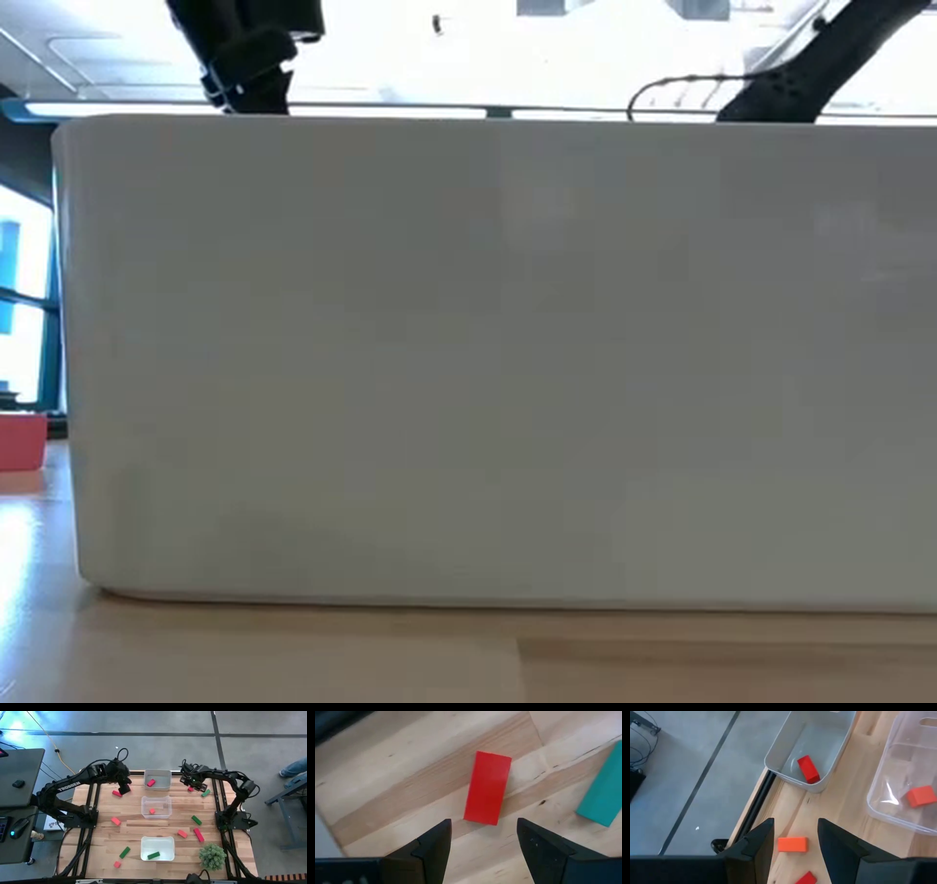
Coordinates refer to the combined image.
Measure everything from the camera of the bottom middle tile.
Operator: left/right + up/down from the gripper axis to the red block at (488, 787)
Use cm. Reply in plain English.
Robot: 0.4 centimeters to the right and 1.7 centimeters up, then it's aligned.
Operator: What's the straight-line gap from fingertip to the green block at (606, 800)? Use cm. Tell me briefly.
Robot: Estimated at 11.7 centimeters.
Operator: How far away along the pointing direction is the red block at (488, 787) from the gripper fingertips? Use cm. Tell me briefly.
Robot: 3.4 centimeters forward.
